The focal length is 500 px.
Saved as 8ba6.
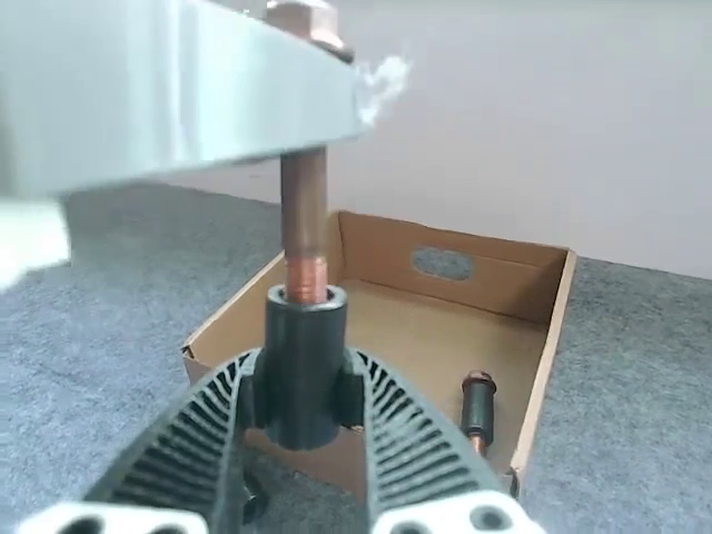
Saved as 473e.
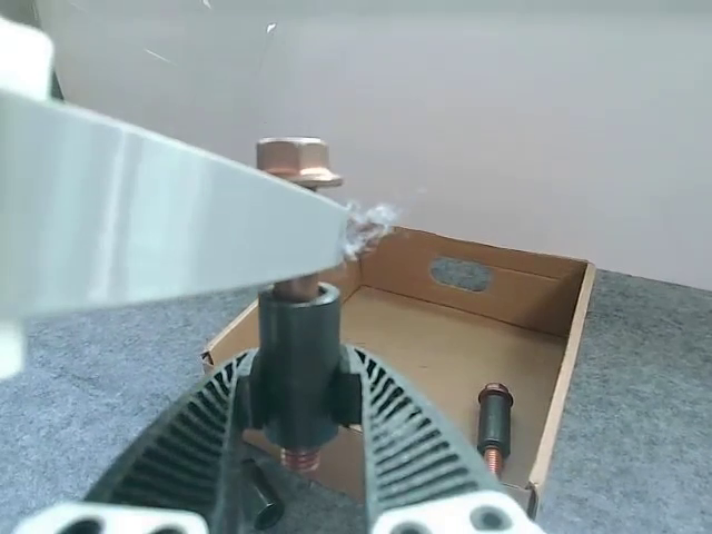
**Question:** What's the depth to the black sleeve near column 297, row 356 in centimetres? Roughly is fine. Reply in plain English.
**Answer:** Maybe 11 cm.

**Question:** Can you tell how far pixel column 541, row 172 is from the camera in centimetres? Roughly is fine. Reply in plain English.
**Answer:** Somewhere near 42 cm.

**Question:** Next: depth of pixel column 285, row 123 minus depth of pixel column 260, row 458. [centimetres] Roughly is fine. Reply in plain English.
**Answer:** 21 cm farther.

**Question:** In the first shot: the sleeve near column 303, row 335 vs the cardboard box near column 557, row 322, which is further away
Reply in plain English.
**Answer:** It's the cardboard box.

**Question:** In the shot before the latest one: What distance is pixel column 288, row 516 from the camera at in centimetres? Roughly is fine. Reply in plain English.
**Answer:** I'd say 27 cm.

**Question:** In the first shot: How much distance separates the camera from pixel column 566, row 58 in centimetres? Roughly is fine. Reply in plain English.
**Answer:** I'd say 37 cm.

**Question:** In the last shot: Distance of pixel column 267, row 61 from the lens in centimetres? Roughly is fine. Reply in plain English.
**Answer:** Looks like 49 cm.

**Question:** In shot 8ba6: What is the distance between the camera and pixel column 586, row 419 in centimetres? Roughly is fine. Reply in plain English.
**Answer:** Around 30 cm.

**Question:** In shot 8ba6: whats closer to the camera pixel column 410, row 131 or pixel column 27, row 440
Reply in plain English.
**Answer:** Pretty sure it's pixel column 27, row 440.

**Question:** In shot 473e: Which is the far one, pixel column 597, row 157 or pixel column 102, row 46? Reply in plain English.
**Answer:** Pixel column 102, row 46 is the more distant one.

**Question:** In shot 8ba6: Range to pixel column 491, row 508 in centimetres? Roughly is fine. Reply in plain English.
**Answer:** Its depth is about 8 cm.

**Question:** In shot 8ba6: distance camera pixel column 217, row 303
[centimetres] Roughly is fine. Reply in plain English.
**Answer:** 45 cm, roughly.

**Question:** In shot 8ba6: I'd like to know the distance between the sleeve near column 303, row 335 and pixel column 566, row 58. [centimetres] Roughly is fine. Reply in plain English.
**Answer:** Roughly 35 cm in a straight line.

